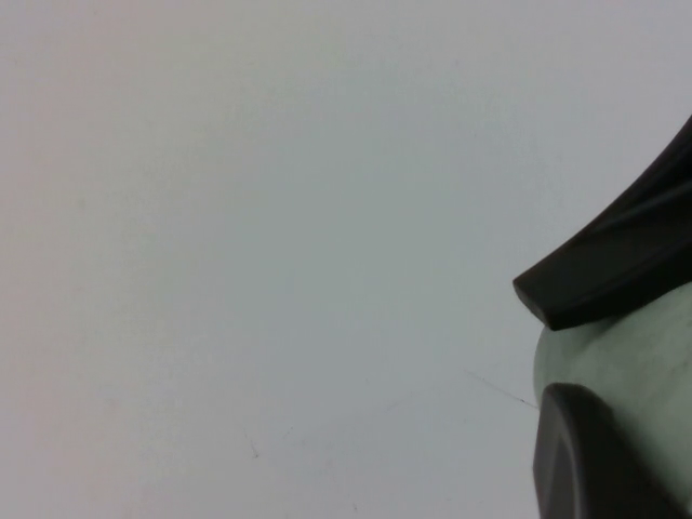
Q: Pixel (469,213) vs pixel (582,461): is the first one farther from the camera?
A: yes
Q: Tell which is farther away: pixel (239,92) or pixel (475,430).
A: It's pixel (475,430).
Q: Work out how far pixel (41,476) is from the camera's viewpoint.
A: Around 16.4 in.
